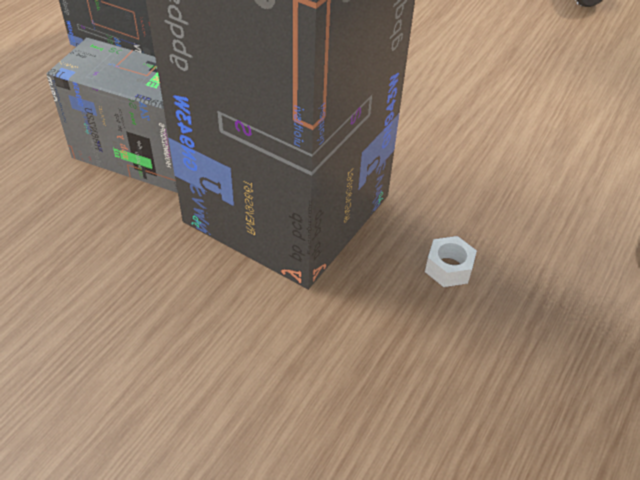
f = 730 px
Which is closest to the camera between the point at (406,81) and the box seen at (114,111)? It looks like the box seen at (114,111) is nearer.
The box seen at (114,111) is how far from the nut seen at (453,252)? ~165 millimetres
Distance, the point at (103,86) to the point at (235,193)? Close to 81 millimetres.
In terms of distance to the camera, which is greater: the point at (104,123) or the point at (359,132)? The point at (104,123) lies farther out.
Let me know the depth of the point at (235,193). Maybe 299 millimetres.
